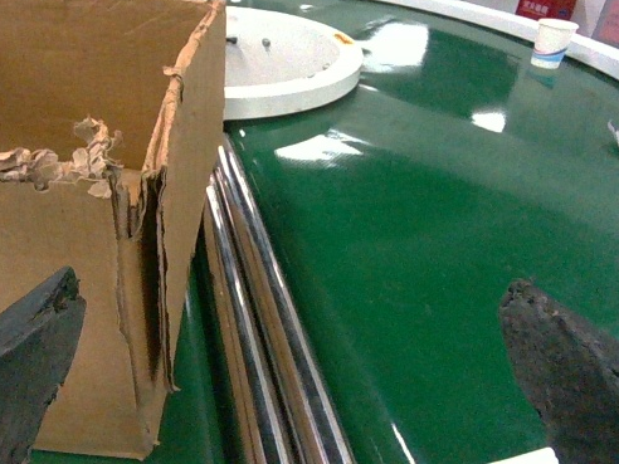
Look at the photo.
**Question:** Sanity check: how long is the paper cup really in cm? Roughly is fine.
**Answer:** 10 cm

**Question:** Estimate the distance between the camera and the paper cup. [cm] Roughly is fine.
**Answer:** 98 cm

